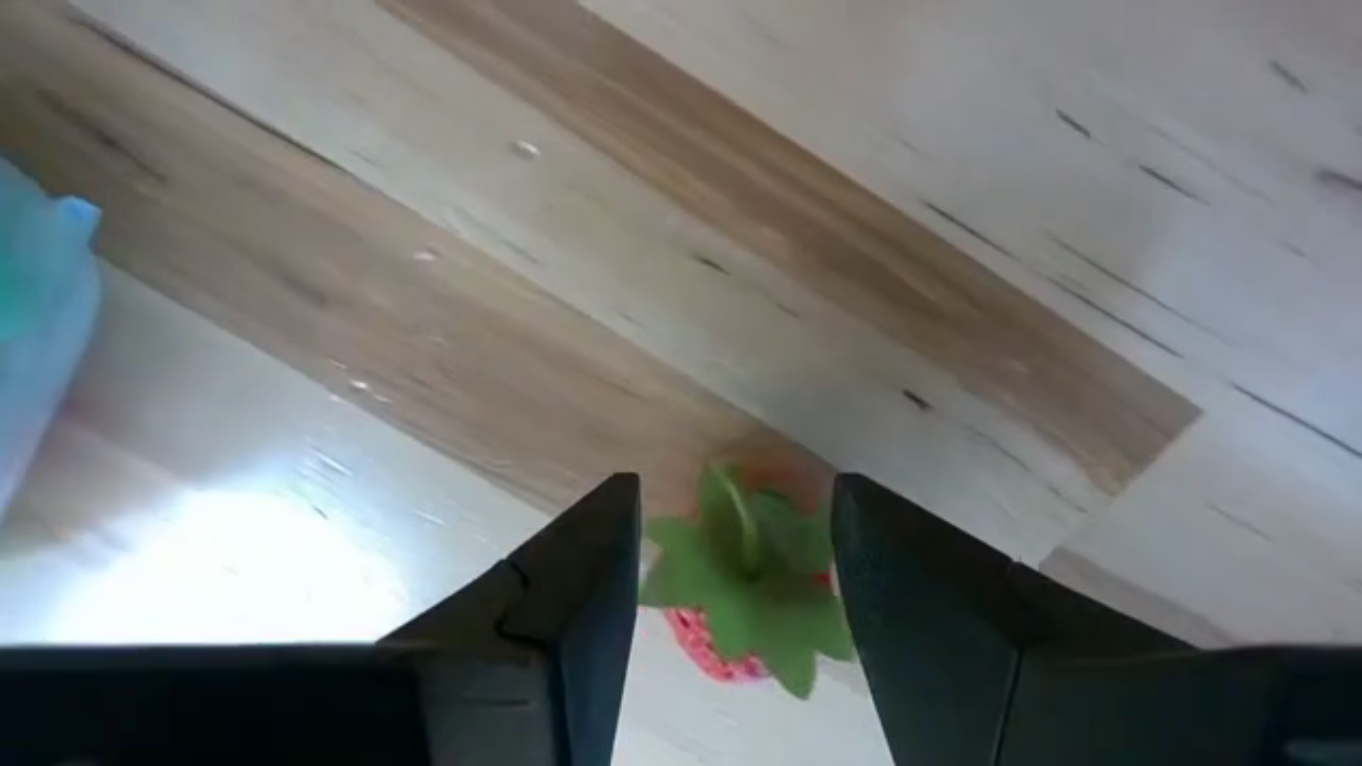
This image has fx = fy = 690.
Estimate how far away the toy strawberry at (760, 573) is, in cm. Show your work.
Physical size: about 3.1 cm
Edges: (717, 654), (797, 504)
Apparent size = sqrt((797 - 717)^2 + (654 - 504)^2) = 170 px
Depth = focal length * physical size / apparent size = 690 * 3.1 / 170 = 12.6 cm
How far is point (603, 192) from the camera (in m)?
0.116
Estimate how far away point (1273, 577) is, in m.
0.127
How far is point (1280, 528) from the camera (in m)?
0.123
